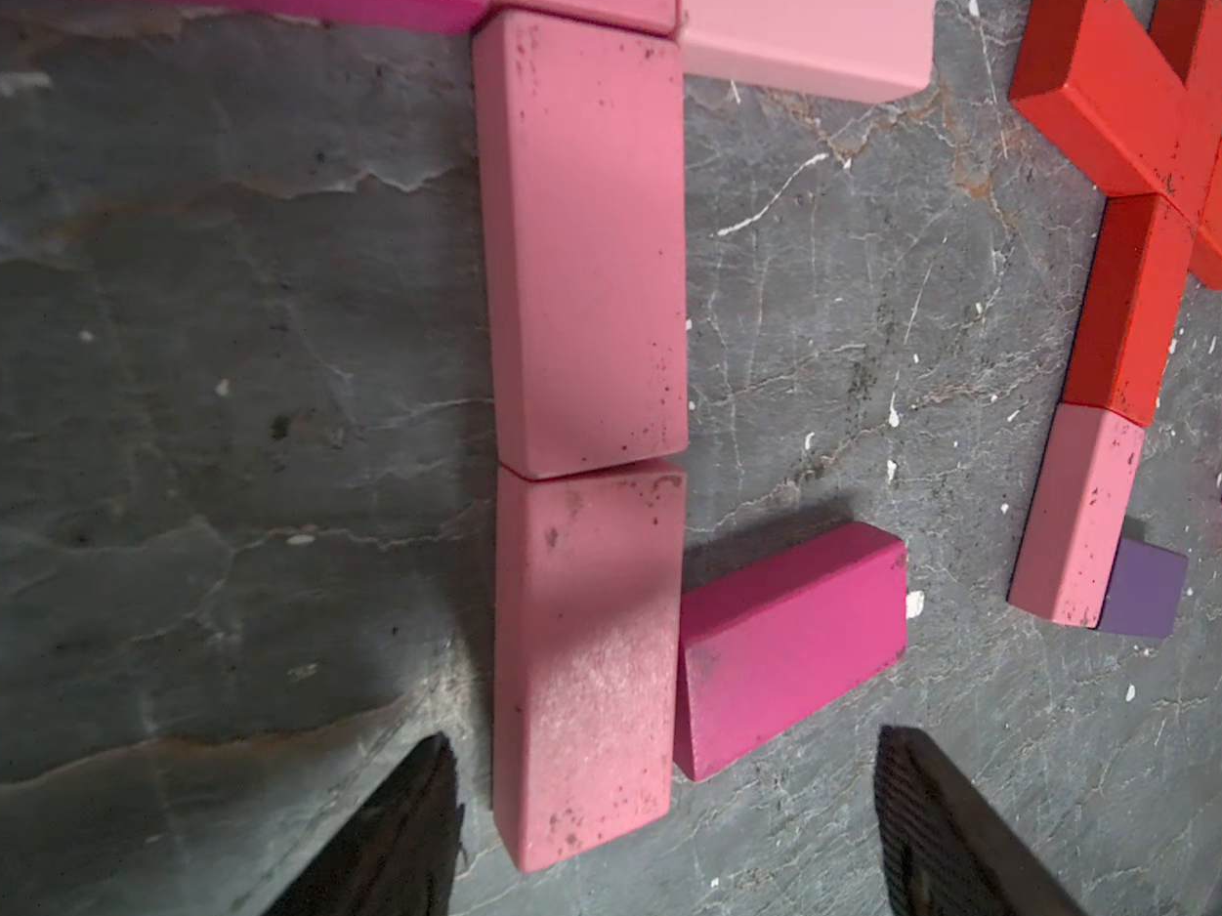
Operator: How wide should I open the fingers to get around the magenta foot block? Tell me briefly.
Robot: Close to 3.3 centimetres.
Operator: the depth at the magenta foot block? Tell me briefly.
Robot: The camera is 13.2 centimetres from the magenta foot block.
